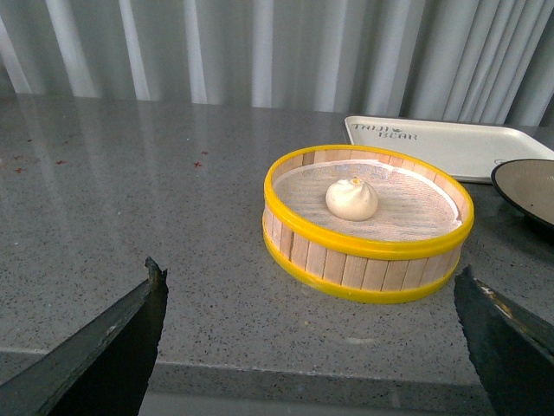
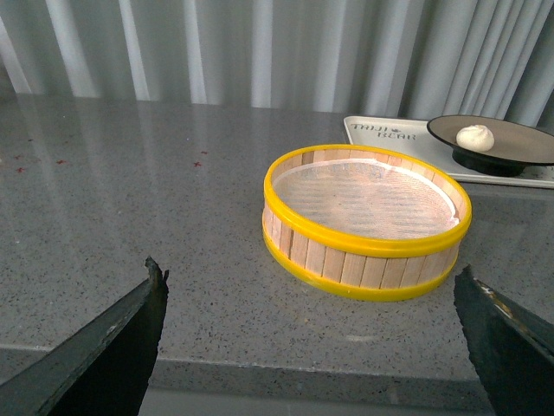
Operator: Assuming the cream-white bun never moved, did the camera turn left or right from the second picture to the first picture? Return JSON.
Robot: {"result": "right"}
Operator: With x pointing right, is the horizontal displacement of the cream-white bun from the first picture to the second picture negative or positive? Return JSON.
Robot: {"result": "positive"}
